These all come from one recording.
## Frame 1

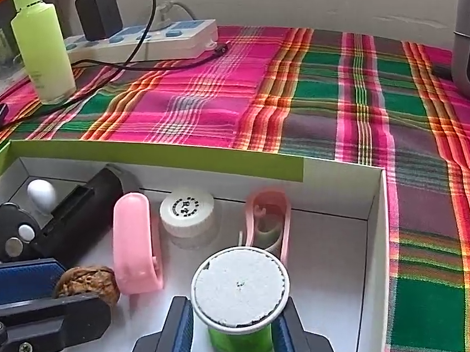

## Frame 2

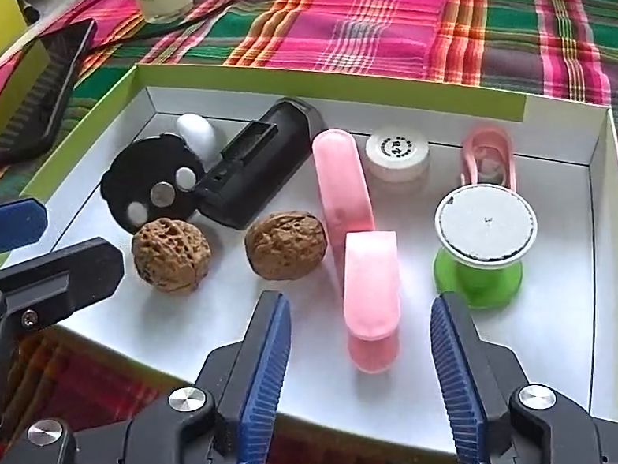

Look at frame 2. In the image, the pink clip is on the right.
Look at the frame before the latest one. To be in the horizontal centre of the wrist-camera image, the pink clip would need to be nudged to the right.
